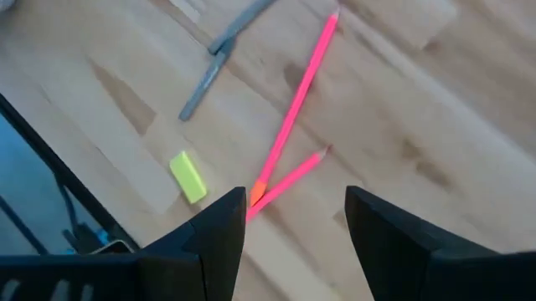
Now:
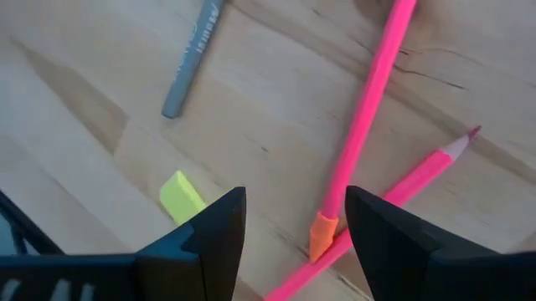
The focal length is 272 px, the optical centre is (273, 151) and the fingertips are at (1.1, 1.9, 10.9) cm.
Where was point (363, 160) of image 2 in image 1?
[282, 154]
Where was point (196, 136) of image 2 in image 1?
[196, 132]
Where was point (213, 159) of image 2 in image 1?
[204, 146]
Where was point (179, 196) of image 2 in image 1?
[182, 167]
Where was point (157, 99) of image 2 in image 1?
[176, 109]
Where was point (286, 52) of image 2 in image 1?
[250, 95]
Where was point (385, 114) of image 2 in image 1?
[294, 133]
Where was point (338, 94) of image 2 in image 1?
[273, 120]
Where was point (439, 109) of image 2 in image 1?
[317, 135]
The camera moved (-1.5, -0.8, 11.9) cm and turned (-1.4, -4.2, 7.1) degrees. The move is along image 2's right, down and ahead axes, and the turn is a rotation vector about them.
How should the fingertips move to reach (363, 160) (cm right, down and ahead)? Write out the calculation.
Same point in image 1: (282, 154)
Lens distortion: small
With the camera's turn undone = (282, 154) rotated by (1.4, 4.2, -7.1) degrees = (302, 145)
Disparity in x = 302 - 363 = -61 px
Pixels from centre = 302 - 273 = 29 px
Depth = (focal length * move right - pixels from centre * move ahead) / disparity = (272 * (-1.5) - 29 * 11.9) / (-61) = (-408 - 345.1) / (-61) = -753.1 / (-61) = 12.3 cm
Right of the camera = (x - centre x) * depth / focal length = (363 - 273) * 12.3 / 272 = 4.1 cm
Down from the camera = (y - centre y) * depth / focal length = (160 - 151) * 12.3 / 272 = 0.4 cm
Offset = (right, down, depth) - fingertips = (4.1, 0.4, 12.3) - (1.1, 1.9, 10.9) = (3.0, -1.5, 1.4) cm
Between the fingers? no
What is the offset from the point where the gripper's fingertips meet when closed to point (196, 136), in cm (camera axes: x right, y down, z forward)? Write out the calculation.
Same point in image 1: (196, 132)
Lens distortion: small
With the camera's turn undone = (196, 132) rotated by (1.4, 4.2, -7.1) degrees = (215, 134)
Disparity in x = 215 - 196 = 19 px
Pixels from centre = 215 - 273 = -58 px
Depth = (focal length * move right - pixels from centre * move ahead) / disparity = (272 * (-1.5) - (-58) * 11.9) / 19 = (-408 - (-690.2)) / 19 = 282.2 / 19 = 14.9 cm
Right of the camera = (x - centre x) * depth / focal length = (196 - 273) * 14.9 / 272 = -4.2 cm
Down from the camera = (y - centre y) * depth / focal length = (136 - 151) * 14.9 / 272 = -0.8 cm
Offset = (right, down, depth) - fingertips = (-4.2, -0.8, 14.9) - (1.1, 1.9, 10.9) = (-5.3, -2.7, 4.0) cm
Between the fingers? no
